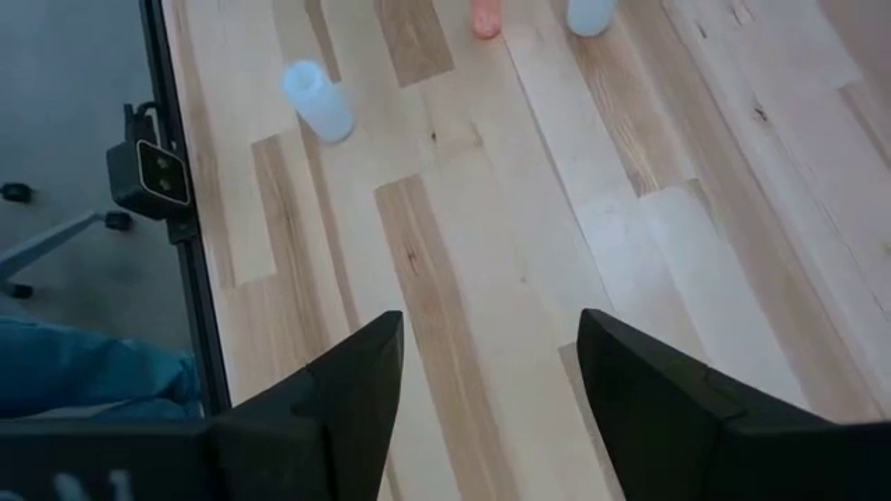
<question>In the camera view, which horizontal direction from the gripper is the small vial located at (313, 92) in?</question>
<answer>left</answer>
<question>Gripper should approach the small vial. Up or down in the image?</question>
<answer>up</answer>
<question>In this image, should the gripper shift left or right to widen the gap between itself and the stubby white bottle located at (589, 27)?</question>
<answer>left</answer>
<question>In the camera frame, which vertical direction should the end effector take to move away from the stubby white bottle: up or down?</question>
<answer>down</answer>
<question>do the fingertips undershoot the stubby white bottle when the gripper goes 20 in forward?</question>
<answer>No</answer>
